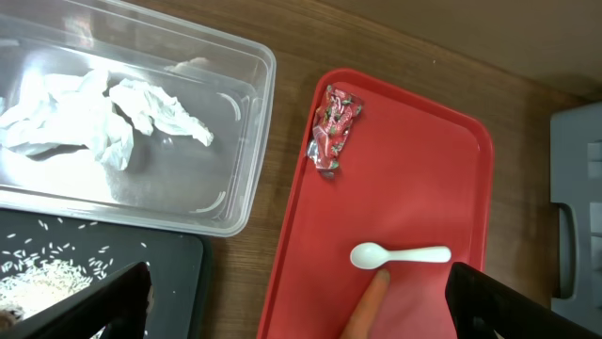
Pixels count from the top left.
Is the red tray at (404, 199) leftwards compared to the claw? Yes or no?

no

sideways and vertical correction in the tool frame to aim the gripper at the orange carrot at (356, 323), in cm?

right: 6.5 cm, down: 25.0 cm

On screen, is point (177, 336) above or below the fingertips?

below

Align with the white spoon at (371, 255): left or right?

right

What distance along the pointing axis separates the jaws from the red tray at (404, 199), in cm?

around 29.7 cm

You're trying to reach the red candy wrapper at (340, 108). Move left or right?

right

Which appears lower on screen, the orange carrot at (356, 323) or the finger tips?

the orange carrot at (356, 323)

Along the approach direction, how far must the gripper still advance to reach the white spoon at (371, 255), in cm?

around 22.8 cm

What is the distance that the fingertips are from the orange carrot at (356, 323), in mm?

around 311 mm

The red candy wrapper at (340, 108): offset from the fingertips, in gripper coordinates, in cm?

right: 5.1 cm, down: 3.3 cm, forward: 32.7 cm

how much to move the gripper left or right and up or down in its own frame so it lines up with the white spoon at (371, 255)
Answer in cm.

right: 8.8 cm, down: 19.5 cm

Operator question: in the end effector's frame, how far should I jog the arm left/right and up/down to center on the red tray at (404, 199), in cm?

right: 14.6 cm, down: 15.3 cm

